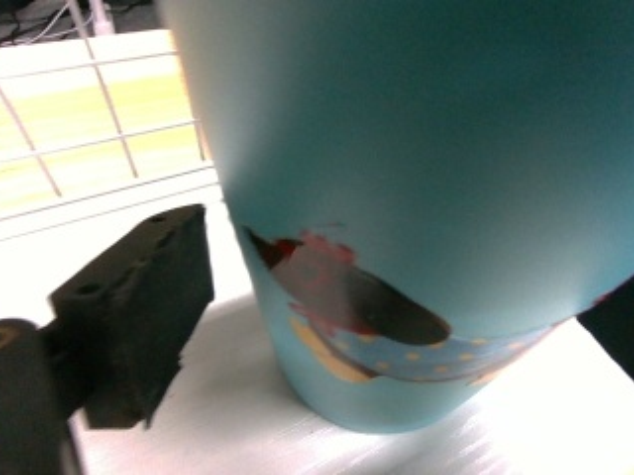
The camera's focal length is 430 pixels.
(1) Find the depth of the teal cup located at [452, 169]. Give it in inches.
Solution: 1.3 in.
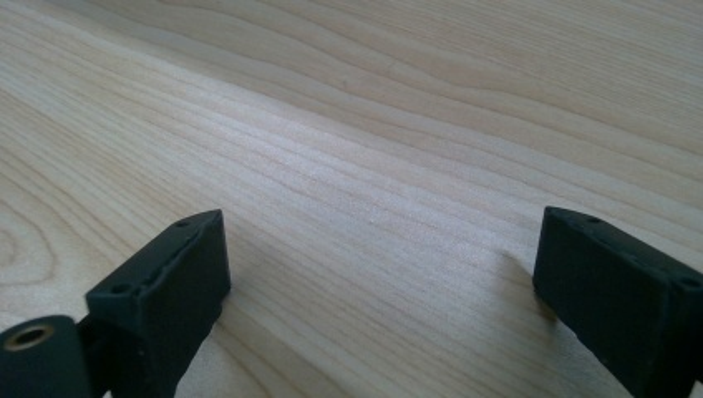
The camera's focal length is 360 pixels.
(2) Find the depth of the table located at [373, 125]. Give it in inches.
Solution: 5.0 in.
